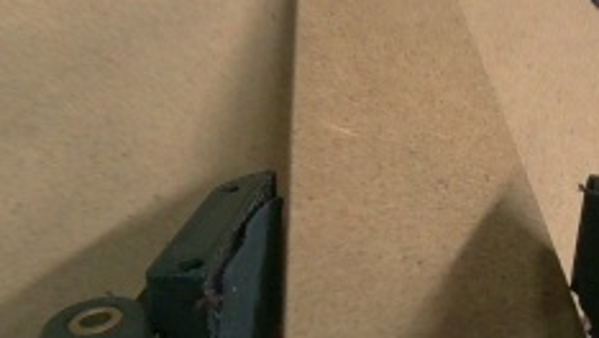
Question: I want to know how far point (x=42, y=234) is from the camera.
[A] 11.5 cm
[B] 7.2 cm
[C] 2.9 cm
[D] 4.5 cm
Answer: A

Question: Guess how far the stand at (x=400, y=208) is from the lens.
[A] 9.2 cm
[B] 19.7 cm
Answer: A

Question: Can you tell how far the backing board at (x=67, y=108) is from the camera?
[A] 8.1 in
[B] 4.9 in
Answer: B

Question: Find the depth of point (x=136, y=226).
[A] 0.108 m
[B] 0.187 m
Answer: A

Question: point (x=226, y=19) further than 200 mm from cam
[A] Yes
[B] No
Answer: B

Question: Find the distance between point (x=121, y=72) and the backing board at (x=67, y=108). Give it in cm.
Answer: 1.4 cm.

